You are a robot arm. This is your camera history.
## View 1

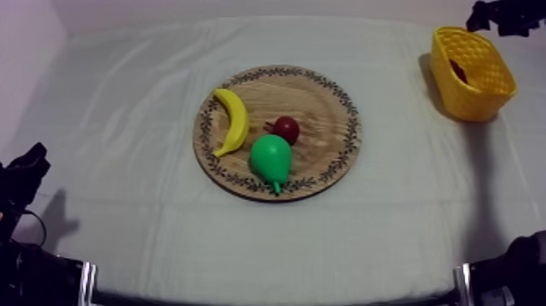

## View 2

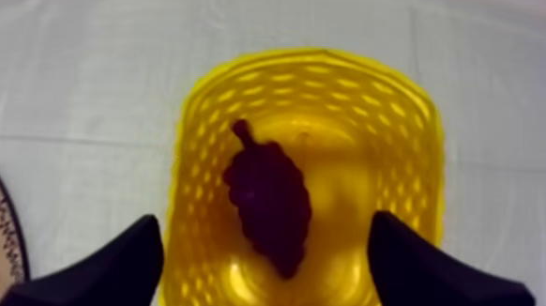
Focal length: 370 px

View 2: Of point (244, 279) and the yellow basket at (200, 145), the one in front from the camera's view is the yellow basket at (200, 145).
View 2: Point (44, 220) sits 314 millimeters from the camera.
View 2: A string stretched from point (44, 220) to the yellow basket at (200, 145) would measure 206 millimeters.
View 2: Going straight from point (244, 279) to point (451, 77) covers 285 millimeters.
